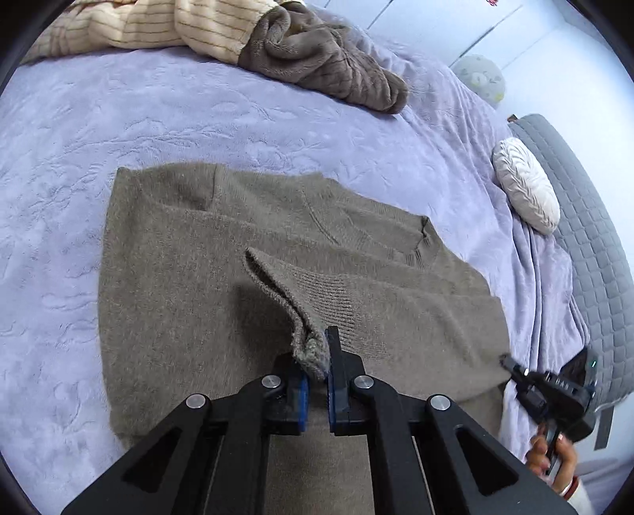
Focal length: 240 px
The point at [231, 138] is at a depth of 8in.
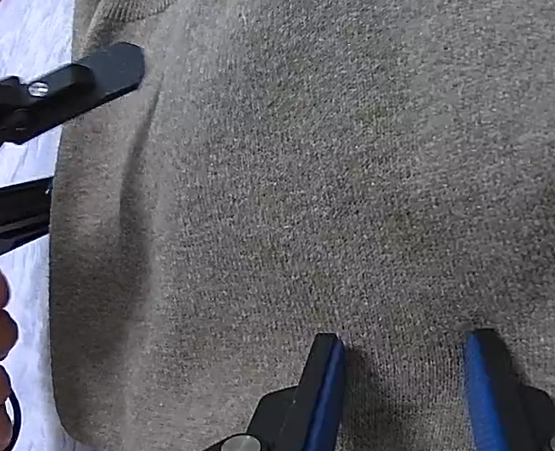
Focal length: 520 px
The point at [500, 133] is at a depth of 4in.
